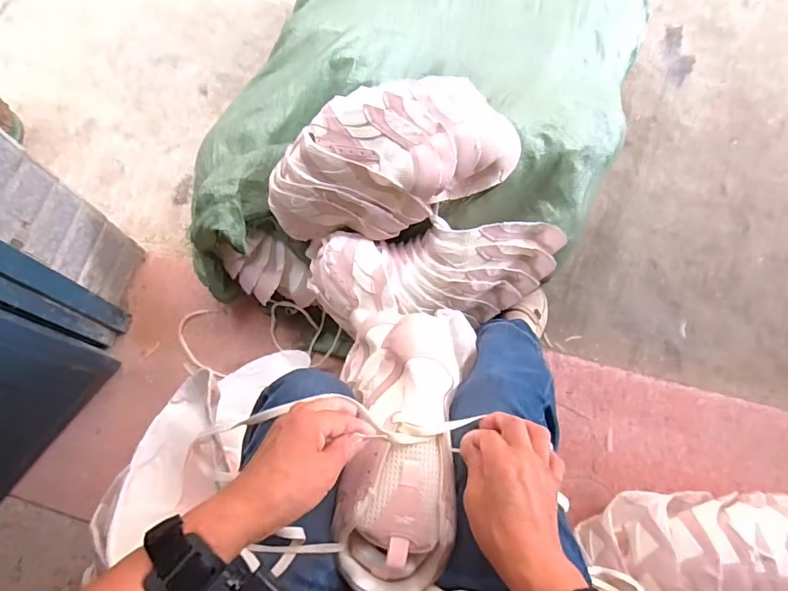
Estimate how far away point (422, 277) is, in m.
0.694
